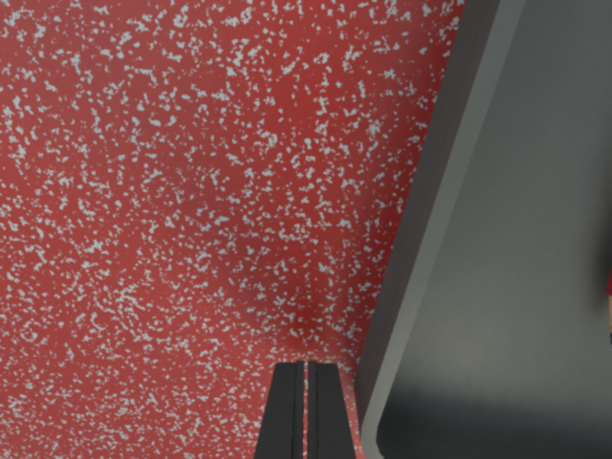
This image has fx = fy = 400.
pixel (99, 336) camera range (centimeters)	12.0
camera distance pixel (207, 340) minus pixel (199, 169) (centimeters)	2.1
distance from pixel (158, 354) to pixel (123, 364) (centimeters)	1.2
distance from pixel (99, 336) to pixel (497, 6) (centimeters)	12.9
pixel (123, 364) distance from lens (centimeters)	12.4
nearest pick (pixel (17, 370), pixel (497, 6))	pixel (497, 6)
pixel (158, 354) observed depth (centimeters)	12.3
